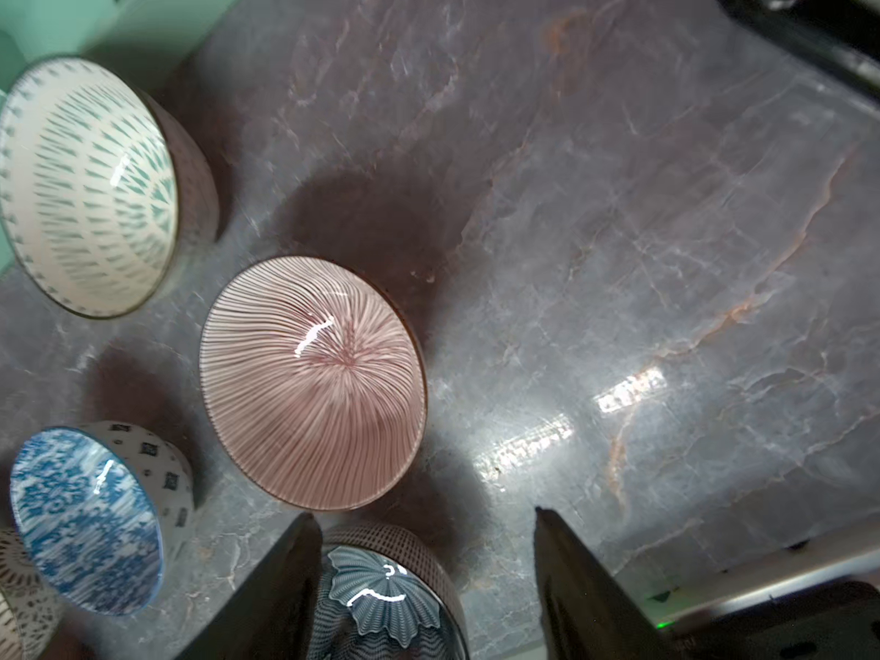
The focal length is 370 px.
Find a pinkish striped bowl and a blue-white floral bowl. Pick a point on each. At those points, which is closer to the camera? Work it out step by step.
Pinkish striped bowl: at (313, 372), depth: about 21.7 cm
Blue-white floral bowl: at (100, 479), depth: about 26.9 cm
Compare the depths: 21.7 < 26.9
Answer: pinkish striped bowl
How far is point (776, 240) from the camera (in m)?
0.168
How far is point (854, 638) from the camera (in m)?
0.175
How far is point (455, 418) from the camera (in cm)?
21.8
